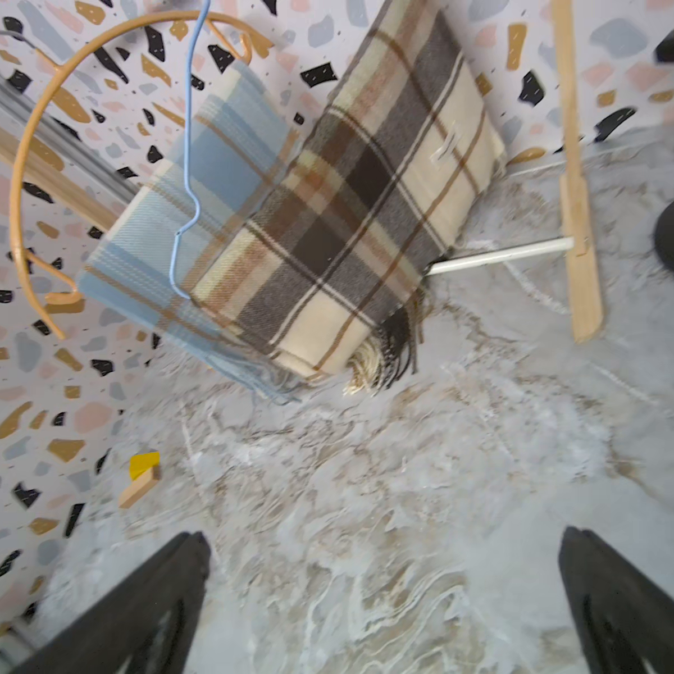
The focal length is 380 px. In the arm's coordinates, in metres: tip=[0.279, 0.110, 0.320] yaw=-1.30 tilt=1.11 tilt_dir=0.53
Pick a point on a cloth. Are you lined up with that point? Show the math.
Cloth: pixel (322, 268)
Going straight down, the gripper lands at: (552, 589)
Gap right in the image ≈ -0.145 m
Gap up in the image ≈ 0.257 m
Image right, in the arm's axes = (cos(yaw), sin(yaw)) = (cos(-1.30), sin(-1.30)) = (0.267, -0.964)
Image up, in the arm's axes = (-sin(yaw), cos(yaw)) = (0.964, 0.267)
Move = gap right × image right + gap up × image up = -0.145 × (0.267, -0.964) + 0.257 × (0.964, 0.267) = (0.209, 0.208) m
Target = tip + move = (0.279, 0.110) + (0.209, 0.208) = (0.488, 0.318) m
Length of the move = √(0.209² + 0.208²) = 0.295 m
Lined up (within 0.02 m)? 0.295 ≥ 0.02, so no
